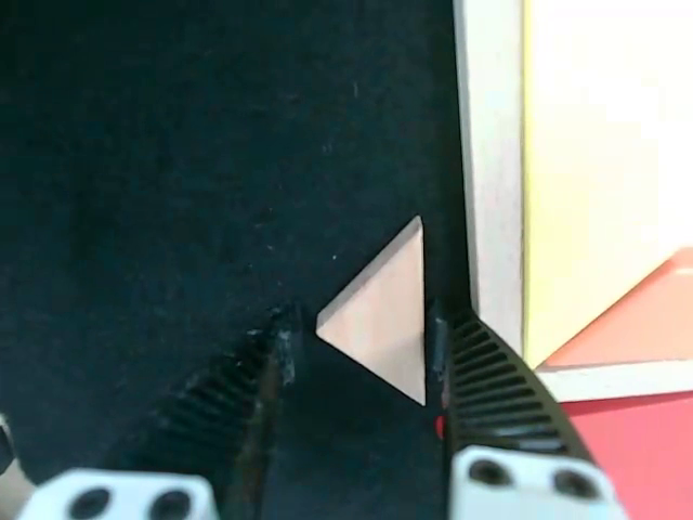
Q: which one closer to camera, the square wooden tray seen at (493, 163) or point (353, 491)?
A: The square wooden tray seen at (493, 163)
Q: which one closer to camera, point (466, 139) or point (43, 378)?
A: Point (466, 139)
Q: which one closer to camera, point (456, 262) or point (238, 483)?
A: Point (238, 483)
Q: which one closer to camera, point (116, 132) or point (284, 436)?
A: Point (116, 132)
Q: Find the distance between the square wooden tray seen at (493, 163) and point (238, 483). I need it in centimeters. A rough figure will do. Don't use digits.
A: Seven centimetres
Q: Let me check the distance from point (466, 139) to point (116, 132). I need it in centimeters. A rough figure will do. Don't use digits.
A: Seven centimetres
